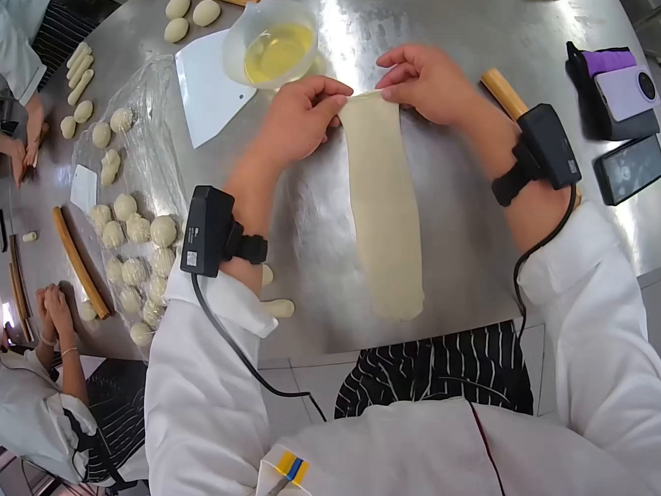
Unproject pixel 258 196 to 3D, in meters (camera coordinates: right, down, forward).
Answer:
(-0.068, -0.048, 0.278)

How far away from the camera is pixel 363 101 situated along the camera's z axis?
31.9 centimetres

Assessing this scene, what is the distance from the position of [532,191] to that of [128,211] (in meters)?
0.555

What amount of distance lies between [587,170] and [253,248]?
0.450 m

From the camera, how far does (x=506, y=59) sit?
304 mm

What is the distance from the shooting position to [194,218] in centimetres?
22.5

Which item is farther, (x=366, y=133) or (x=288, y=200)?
(x=288, y=200)

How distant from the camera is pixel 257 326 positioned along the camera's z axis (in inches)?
10.47

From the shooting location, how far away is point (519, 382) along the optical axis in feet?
1.252

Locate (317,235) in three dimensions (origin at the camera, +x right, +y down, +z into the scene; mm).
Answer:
(-17, -17, 393)

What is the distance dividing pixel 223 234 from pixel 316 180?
0.585ft

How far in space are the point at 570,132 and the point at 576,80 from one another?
0.093 metres

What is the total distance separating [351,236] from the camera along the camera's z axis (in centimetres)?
38.3

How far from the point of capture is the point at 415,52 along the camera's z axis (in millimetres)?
259

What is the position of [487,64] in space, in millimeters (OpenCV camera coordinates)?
(202, -248, 313)

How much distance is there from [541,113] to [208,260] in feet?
0.969

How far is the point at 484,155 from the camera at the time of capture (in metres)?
0.251

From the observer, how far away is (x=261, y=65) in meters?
0.351

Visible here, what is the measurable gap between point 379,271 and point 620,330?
28.3 cm
